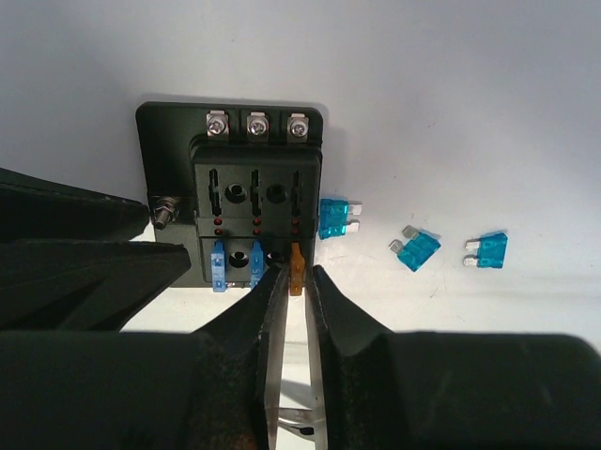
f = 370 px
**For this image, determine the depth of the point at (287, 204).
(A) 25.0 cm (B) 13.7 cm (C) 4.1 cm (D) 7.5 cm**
B

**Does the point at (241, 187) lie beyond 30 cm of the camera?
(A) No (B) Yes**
A

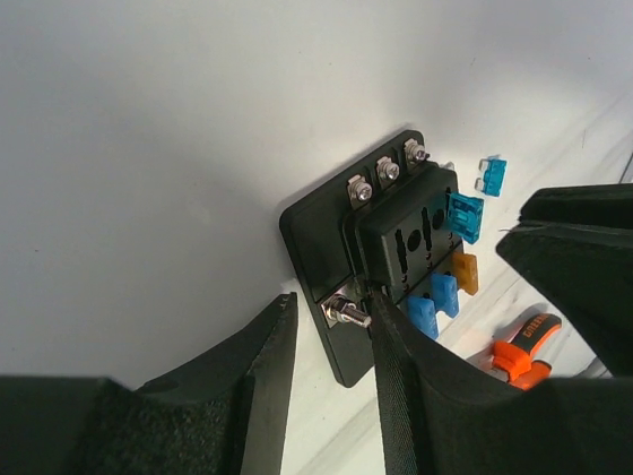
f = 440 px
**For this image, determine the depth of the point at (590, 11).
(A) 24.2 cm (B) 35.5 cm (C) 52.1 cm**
A

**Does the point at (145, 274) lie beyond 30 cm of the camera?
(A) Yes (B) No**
B

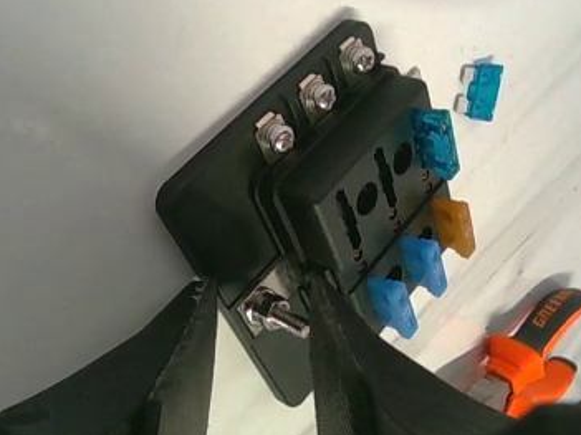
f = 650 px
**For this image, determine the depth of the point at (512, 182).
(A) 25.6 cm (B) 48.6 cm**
A

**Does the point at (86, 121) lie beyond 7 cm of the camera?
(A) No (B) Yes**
B

